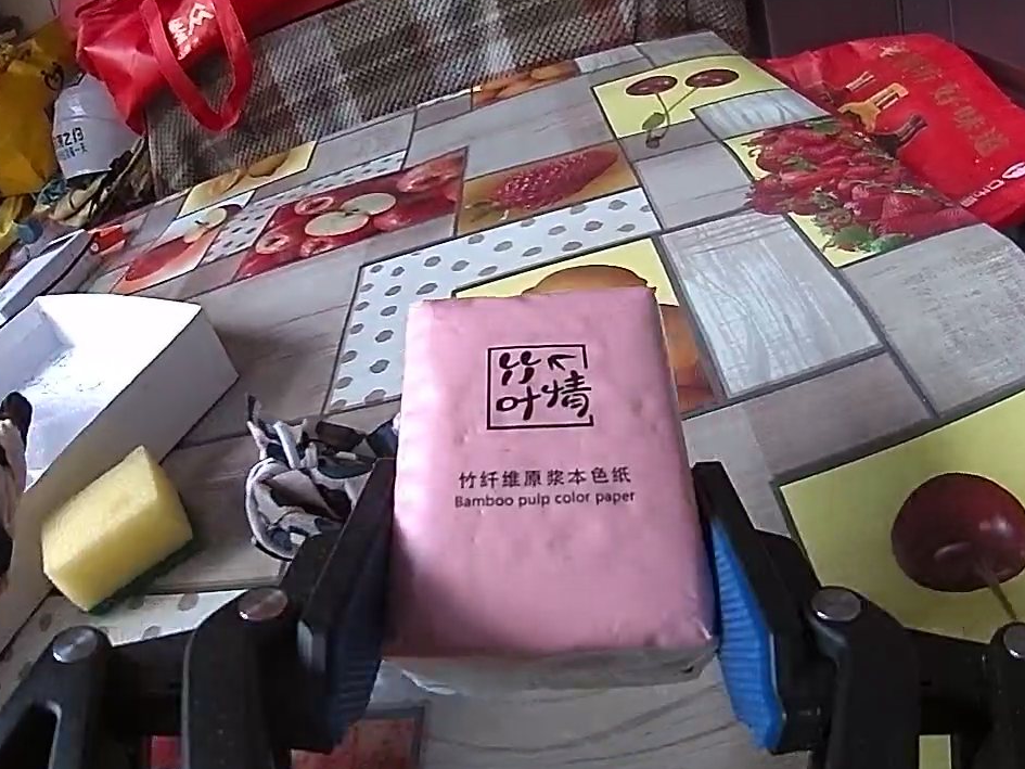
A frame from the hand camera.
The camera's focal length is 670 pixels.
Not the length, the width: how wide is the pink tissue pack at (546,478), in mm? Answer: 48 mm
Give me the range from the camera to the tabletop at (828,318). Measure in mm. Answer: 224 mm
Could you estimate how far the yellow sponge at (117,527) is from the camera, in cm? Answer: 18.9 cm
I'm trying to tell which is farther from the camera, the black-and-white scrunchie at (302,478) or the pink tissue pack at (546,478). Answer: the black-and-white scrunchie
